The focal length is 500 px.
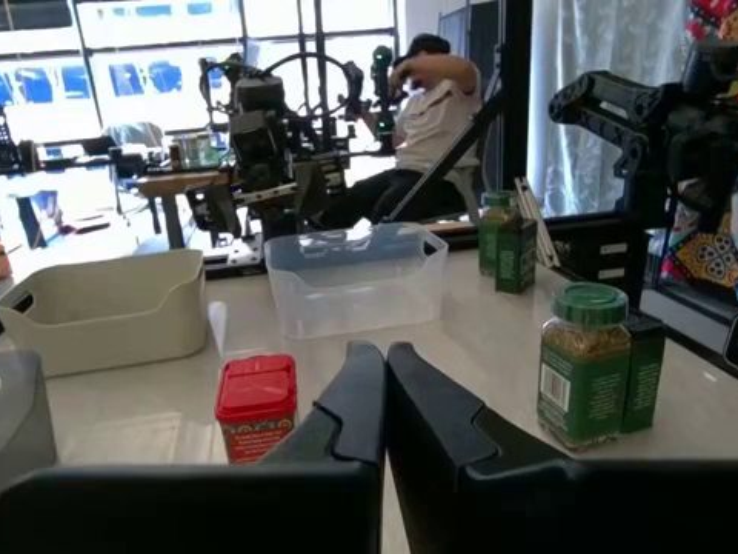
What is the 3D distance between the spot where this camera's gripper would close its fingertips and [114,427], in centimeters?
38.9

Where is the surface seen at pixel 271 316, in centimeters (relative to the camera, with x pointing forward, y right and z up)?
(61.1, -12.2, -4.9)

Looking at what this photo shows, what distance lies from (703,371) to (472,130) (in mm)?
458

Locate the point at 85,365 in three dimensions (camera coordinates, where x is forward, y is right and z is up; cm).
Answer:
(48.7, -29.1, -9.1)

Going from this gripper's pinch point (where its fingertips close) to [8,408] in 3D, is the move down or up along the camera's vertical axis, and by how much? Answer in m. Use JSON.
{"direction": "down", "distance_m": 0.065}

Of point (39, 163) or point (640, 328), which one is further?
point (39, 163)

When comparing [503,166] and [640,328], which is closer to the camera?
[640,328]

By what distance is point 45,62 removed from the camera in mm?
3065

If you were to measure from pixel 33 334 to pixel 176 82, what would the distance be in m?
3.213

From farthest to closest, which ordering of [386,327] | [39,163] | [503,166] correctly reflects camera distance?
[39,163], [503,166], [386,327]

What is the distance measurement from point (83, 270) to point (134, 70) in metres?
3.120

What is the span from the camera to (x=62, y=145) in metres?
3.096

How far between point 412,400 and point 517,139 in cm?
75.8

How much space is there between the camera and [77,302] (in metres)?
0.602

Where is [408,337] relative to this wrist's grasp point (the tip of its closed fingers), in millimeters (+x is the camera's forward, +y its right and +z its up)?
(432, 39, -45)

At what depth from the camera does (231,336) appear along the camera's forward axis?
56.2cm

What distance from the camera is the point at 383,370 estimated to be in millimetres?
90

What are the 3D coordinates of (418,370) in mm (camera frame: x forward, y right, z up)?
(90, 9, -17)

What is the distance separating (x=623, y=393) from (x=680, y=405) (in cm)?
10.1

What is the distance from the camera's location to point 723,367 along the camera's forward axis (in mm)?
471

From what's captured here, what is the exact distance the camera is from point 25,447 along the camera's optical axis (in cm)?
31.9

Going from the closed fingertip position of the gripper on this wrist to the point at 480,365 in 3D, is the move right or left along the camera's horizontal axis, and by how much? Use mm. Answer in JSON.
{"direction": "right", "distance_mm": 103}

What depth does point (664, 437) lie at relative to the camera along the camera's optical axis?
0.371 m

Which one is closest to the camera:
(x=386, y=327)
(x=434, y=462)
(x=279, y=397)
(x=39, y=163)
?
(x=434, y=462)

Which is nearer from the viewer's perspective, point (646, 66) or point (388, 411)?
point (388, 411)

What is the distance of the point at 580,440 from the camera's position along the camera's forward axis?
34.8 cm

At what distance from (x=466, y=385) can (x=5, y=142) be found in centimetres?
355.5
